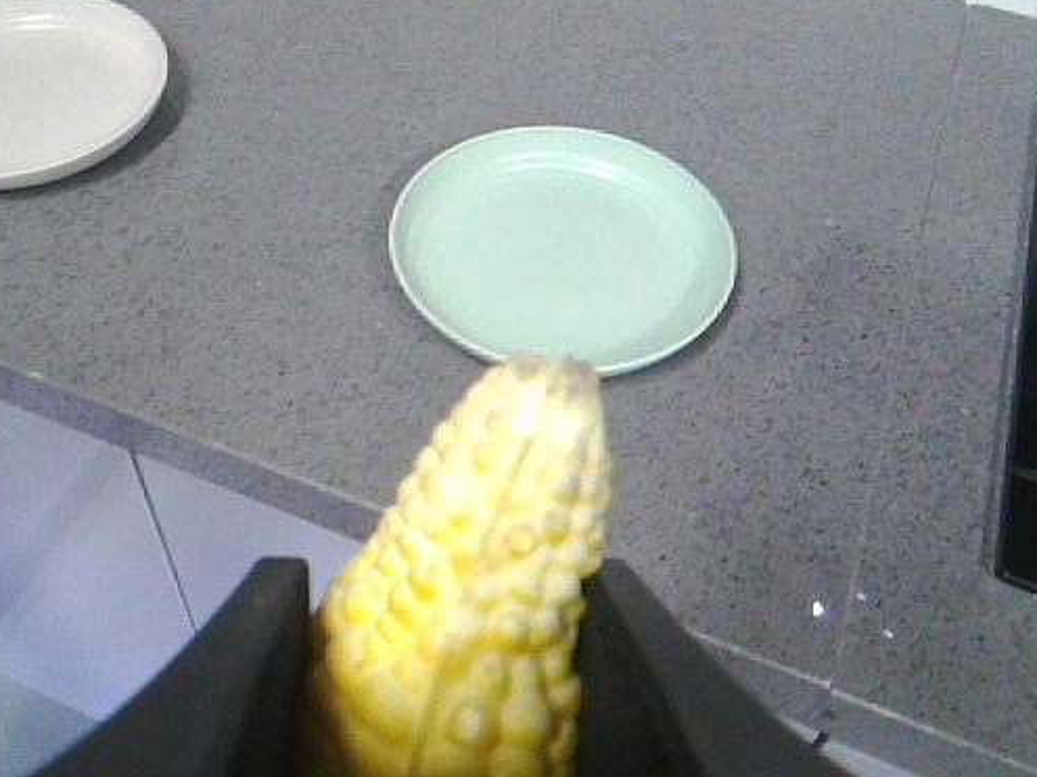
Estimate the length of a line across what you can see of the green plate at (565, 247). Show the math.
Actual size ~ 20.0 cm
Edges: (390, 223), (735, 272)
Size in the image = sqrt((735 - 390)**2 + (272 - 223)**2) = 348 px
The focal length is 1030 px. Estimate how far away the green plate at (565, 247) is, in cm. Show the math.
Depth = focal length * actual size / size in the image = 1030 * 20.0 / 348 = 59.2 cm
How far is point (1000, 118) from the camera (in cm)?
71.9
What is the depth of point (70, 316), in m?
0.586
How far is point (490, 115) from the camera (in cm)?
70.8
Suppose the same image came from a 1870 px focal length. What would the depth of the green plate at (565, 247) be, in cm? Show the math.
Depth = focal length * actual size / size in the image = 1870 * 20.0 / 348 = 107.5 cm
